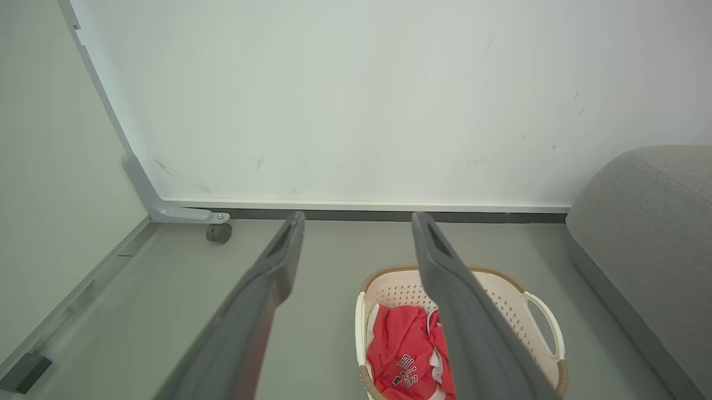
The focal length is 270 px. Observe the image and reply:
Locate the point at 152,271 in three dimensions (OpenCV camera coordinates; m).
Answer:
(-0.473, 0.131, 0.606)

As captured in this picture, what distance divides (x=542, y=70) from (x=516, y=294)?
474mm

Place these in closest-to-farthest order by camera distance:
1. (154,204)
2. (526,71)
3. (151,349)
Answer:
(151,349)
(526,71)
(154,204)

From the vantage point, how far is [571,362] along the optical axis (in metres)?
0.499

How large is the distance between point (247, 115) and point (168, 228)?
0.380 m

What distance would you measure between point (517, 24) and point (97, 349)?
3.284 ft

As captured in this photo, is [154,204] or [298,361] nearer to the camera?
[298,361]

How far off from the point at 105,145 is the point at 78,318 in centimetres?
36.6

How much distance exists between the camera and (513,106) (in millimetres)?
615

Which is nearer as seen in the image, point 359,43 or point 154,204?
point 359,43

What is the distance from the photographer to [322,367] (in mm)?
476

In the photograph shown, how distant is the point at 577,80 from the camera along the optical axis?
0.578 m

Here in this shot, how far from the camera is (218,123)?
2.081ft

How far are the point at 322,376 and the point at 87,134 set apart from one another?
0.668 m

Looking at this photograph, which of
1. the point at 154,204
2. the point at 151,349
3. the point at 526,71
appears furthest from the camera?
the point at 154,204

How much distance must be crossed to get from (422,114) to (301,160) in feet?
1.040

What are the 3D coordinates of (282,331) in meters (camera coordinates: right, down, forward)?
(-0.149, 0.225, 0.522)

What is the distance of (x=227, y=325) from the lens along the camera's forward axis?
0.217ft

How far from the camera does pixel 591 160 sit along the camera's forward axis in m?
0.695

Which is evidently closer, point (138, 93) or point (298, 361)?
point (298, 361)

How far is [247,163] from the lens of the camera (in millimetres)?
699

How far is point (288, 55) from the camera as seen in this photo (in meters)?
0.549

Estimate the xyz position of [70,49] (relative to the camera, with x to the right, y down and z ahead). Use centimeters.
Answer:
(-54.6, -31.5, 46.8)
